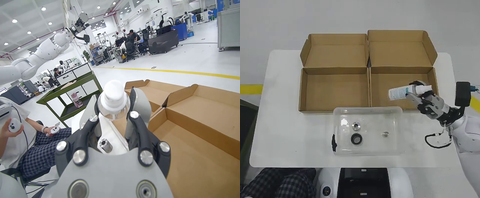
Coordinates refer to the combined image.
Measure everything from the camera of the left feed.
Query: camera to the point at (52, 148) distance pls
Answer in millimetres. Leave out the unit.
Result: 567
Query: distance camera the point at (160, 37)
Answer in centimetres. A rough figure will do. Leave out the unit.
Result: 306
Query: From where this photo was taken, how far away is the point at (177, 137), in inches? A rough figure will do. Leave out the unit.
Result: 12
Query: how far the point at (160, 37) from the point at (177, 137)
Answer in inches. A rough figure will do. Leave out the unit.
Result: 149
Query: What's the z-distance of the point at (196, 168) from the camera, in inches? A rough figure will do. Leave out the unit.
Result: 9
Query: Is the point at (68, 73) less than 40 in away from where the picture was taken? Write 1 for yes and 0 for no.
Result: 0
